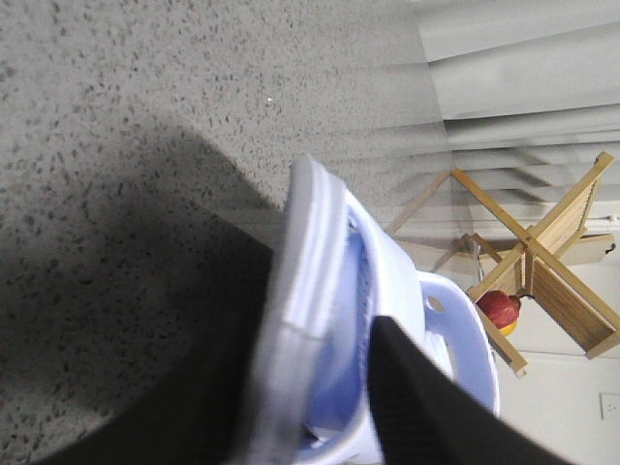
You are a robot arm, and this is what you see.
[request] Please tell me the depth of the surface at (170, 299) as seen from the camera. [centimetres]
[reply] roughly 17.1 centimetres
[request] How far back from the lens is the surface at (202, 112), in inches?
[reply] roughly 7.5 inches
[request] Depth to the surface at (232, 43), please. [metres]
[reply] roughly 0.214 metres
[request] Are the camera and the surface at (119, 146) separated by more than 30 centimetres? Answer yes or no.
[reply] no
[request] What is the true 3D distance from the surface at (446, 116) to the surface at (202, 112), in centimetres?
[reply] roughly 74.0 centimetres
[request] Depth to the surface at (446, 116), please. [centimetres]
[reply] roughly 86.1 centimetres
